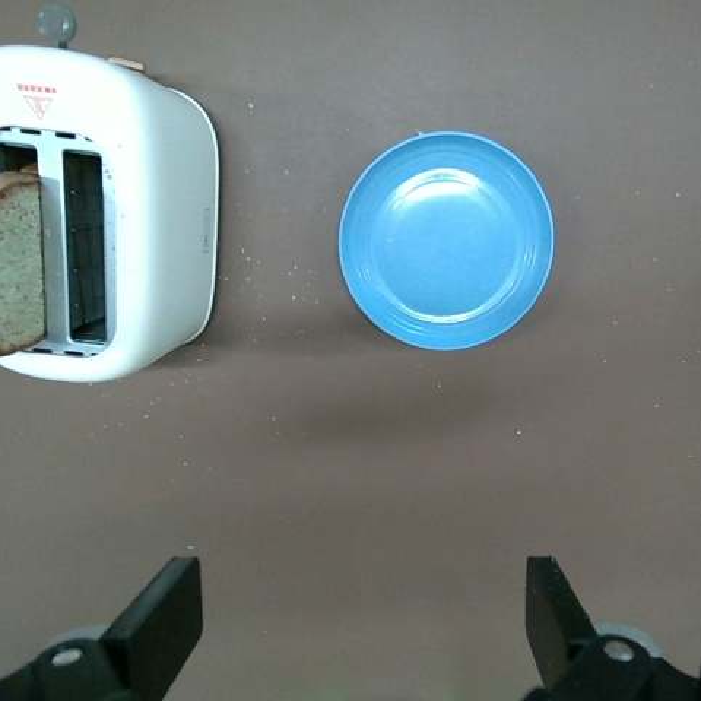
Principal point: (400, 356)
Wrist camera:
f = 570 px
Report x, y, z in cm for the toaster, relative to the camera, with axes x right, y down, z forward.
(-18.1, -13.6, 36.4)

